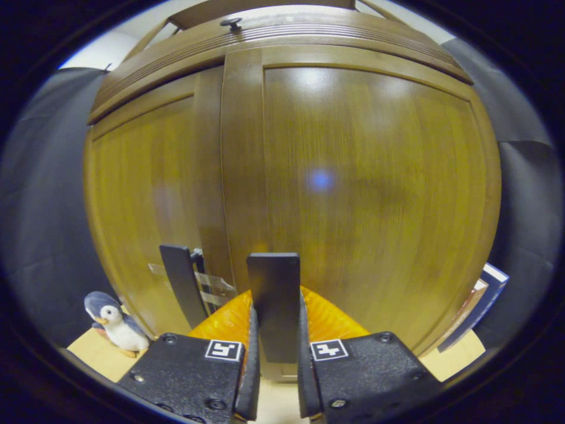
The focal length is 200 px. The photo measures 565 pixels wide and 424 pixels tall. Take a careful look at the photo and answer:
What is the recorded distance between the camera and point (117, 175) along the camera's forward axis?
6.73 inches

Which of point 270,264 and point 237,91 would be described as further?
point 237,91

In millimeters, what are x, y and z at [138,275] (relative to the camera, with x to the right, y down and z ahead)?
(-207, 102, 203)

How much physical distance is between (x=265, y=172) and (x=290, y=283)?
91 millimetres

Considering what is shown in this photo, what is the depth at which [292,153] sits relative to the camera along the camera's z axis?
0.139 m

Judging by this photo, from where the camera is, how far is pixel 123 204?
0.179 meters

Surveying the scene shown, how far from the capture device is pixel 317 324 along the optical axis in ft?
0.284

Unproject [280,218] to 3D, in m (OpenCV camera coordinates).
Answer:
(-0.001, 0.006, 0.150)

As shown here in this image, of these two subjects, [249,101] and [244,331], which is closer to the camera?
[244,331]

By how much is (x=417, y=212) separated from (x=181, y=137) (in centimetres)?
23.0

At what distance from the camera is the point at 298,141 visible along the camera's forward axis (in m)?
0.136

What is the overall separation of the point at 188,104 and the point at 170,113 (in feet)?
0.077

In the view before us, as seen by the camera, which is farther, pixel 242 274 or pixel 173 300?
pixel 173 300

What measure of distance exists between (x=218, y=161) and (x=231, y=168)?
0.046 feet

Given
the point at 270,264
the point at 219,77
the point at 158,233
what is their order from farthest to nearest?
the point at 158,233 > the point at 219,77 > the point at 270,264

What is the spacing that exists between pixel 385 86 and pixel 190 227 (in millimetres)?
239

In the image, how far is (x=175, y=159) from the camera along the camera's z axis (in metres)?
0.158

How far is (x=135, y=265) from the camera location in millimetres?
199

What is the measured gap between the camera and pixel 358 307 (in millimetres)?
164

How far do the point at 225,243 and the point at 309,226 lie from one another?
0.073m

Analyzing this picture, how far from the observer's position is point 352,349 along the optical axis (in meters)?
0.056

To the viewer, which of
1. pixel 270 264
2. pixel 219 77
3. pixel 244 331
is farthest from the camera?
pixel 219 77

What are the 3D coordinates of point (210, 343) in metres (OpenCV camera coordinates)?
(-0.031, 0.065, 0.060)
